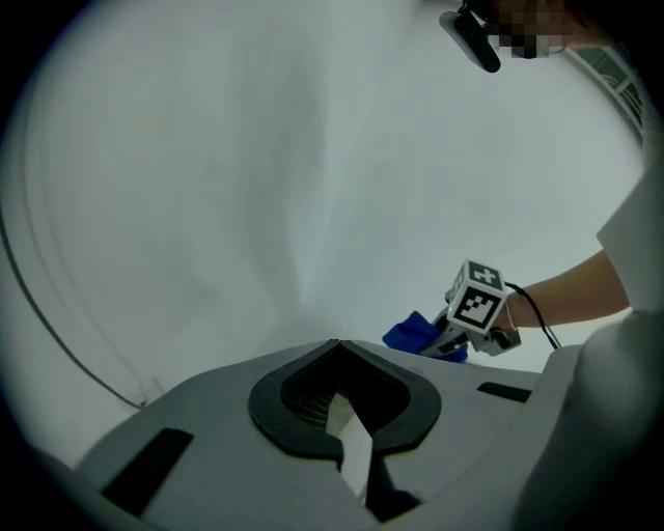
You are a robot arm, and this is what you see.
1. Distance of the blue cloth near [417, 335] from the lens? Use centimeters. Say it as you would aloud.
twenty-seven centimetres
2. does the camera sit more than 80 centimetres from the point at [343, 267]
Write 1 for yes and 0 for no.
0
3. please estimate depth for the point at [317, 219]
Use centimeters. Say it as you would aloud.
fifty-three centimetres
4. Which lies at the greater depth: the point at [387, 339] or the point at [346, 180]?
the point at [346, 180]
5. what is distance of the point at [324, 210] to the camera
Use centimeters. Say it as you would aloud.
fifty-five centimetres
